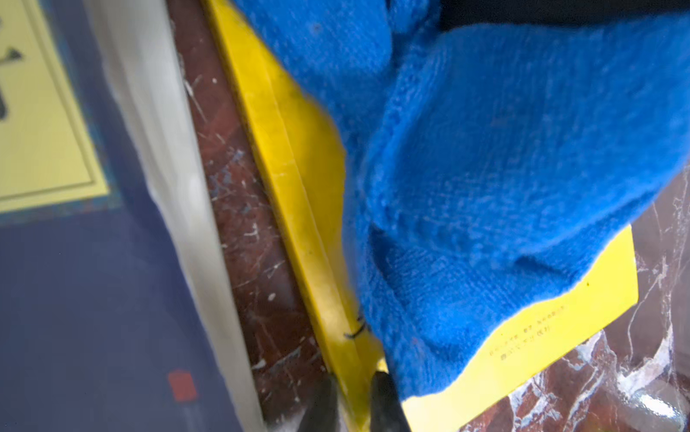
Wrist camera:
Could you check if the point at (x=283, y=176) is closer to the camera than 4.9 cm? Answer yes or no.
no
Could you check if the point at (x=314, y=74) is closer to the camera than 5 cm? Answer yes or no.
no
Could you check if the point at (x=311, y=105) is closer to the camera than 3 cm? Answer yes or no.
no
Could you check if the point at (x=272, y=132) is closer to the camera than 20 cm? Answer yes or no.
yes
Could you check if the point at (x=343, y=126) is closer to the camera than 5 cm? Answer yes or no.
no
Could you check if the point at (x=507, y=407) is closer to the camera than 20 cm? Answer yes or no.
yes
